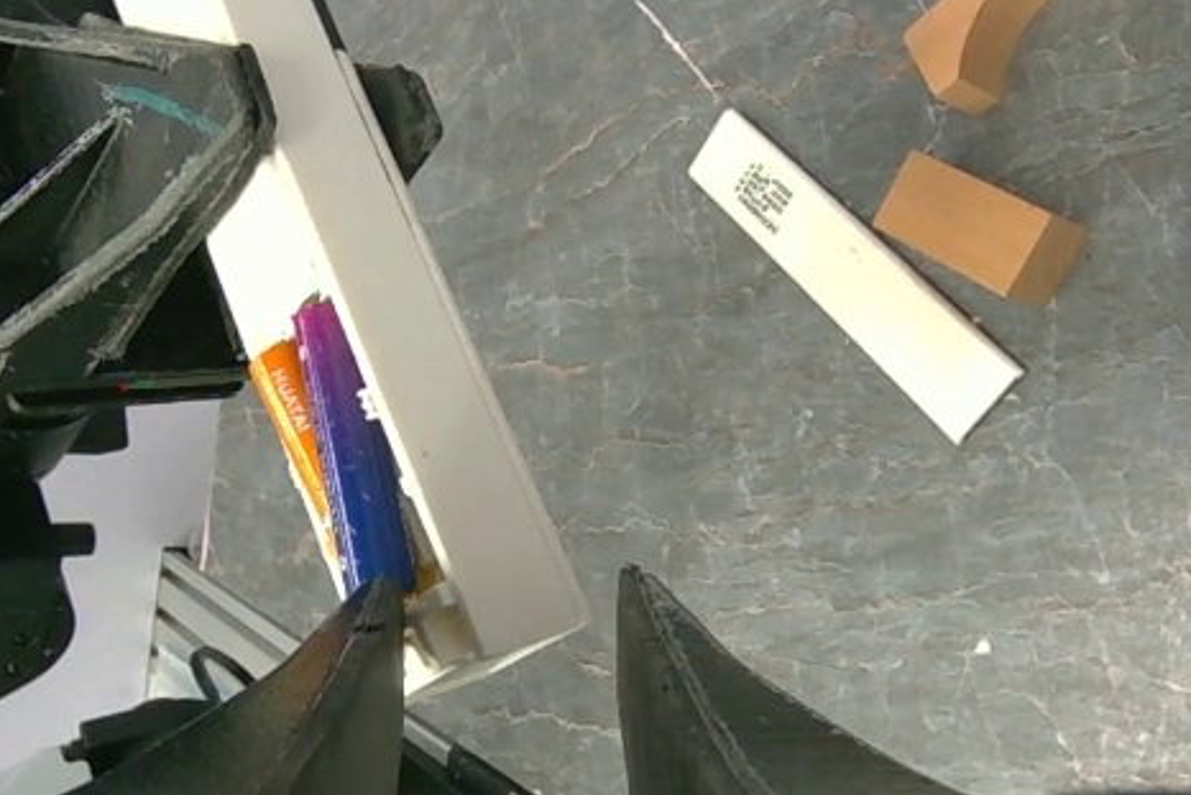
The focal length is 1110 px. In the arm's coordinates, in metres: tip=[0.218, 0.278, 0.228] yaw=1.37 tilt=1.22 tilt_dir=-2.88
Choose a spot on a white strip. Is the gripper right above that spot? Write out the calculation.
White strip: at (854, 274)
Spot straight below the gripper: (510, 598)
Gap right in the picture ≈ -0.084 m (measured parallel to the ground, though from here the point appears right of the landing spot)
Gap up in the picture ≈ 0.103 m
Picture right, in the arm's axes = (cos(yaw), sin(yaw)) = (cos(1.37), sin(1.37)) = (0.199, 0.980)
Picture up, in the arm's axes = (-sin(yaw), cos(yaw)) = (-0.980, 0.199)
Move = gap right × picture right + gap up × picture up = -0.084 × (0.199, 0.980) + 0.103 × (-0.980, 0.199) = (-0.118, -0.062) m
Goal = tip + move = (0.218, 0.278) + (-0.118, -0.062) = (0.100, 0.216) m
Length of the move = √((-0.118)² + (-0.062)²) = 0.133 m
Lined up (within 0.02 m)? 0.133 ≥ 0.02, so no
